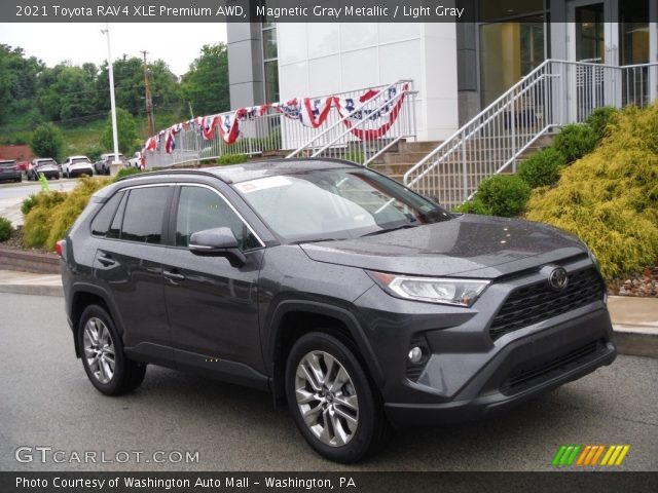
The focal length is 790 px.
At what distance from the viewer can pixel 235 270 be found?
5.22 meters

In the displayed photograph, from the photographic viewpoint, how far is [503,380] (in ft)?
14.0

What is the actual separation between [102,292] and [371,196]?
2391 mm

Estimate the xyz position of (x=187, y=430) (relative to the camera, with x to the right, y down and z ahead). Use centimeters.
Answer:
(-103, 134, 572)

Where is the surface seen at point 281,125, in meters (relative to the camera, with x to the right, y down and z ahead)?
(-1.27, -3.20, 20.89)

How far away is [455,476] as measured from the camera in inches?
177

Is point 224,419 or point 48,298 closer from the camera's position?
point 224,419

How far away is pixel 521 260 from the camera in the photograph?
4527 mm

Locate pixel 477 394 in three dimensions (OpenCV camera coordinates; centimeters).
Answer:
(79, 79, 420)

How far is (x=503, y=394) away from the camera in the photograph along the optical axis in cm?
428

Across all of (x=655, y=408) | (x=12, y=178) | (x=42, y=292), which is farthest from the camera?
(x=12, y=178)

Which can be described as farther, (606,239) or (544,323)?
(606,239)

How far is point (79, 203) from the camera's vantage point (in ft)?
58.3

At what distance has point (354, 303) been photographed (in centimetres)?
445

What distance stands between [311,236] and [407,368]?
130 cm

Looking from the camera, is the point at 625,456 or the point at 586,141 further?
the point at 586,141

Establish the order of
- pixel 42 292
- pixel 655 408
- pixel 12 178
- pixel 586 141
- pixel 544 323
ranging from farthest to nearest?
pixel 12 178
pixel 42 292
pixel 586 141
pixel 655 408
pixel 544 323

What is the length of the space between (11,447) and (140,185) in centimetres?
228

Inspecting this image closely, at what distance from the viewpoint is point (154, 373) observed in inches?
296

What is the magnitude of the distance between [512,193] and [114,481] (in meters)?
7.13

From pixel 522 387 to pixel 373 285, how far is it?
1.01 meters

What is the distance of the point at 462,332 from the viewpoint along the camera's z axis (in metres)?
4.21

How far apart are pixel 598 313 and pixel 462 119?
14.7 meters
